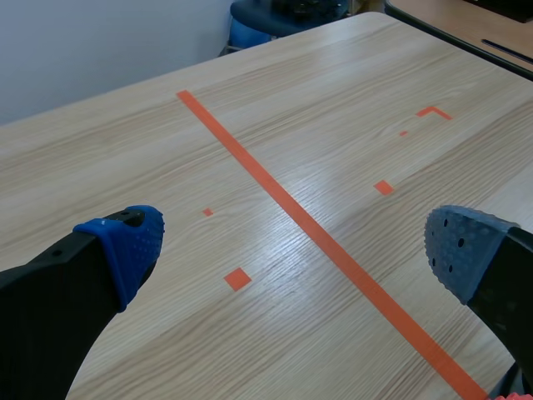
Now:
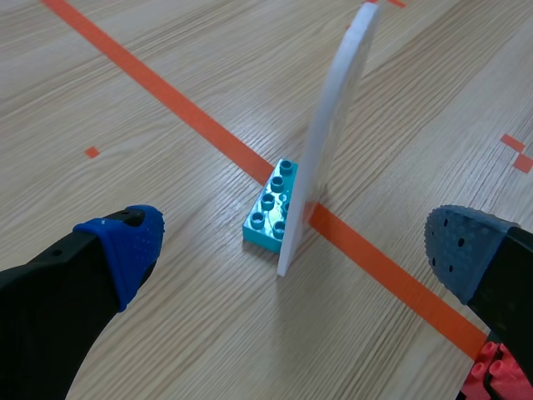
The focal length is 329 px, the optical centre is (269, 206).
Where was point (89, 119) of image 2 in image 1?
[207, 188]
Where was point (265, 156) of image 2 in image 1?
[328, 230]
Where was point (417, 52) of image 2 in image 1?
[457, 159]
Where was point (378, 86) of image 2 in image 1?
[421, 184]
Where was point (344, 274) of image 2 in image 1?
[378, 327]
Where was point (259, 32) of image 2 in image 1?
[332, 133]
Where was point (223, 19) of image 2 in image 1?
[306, 120]
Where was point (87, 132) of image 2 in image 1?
[205, 197]
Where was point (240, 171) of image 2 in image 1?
[308, 239]
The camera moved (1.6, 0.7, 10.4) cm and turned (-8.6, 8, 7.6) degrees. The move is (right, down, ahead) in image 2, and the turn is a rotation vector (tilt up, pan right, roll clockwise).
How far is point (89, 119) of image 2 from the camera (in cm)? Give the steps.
Same point in image 1: (207, 188)
Lens distortion: small
Without the rotation = (207, 188) rotated by (8.6, -8, -7.6) degrees = (151, 148)
Shift in x = 151 - 89 = 62 px
Pixels from centre = 151 - 269 = -118 px
Depth = (focal length * move right - pixels from centre * move ahead) / shift = (329 * 1.6 - (-118) * 10.4) / 62 = (526.4 - (-1227.2)) / 62 = 1753.6 / 62 = 28.3 cm
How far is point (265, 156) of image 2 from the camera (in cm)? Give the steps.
Same point in image 1: (328, 230)
Lens distortion: small
Without the rotation = (328, 230) rotated by (8.6, -8, -7.6) degrees = (281, 176)
Shift in y = 176 - 156 = 20 px
Pixels from centre = 176 - 206 = -30 px
Depth = (focal length * move down - pixels from centre * move ahead) / shift = (329 * 0.7 - (-30) * 10.4) / 20 = (230.3 - (-312)) / 20 = 542.3 / 20 = 27.1 cm
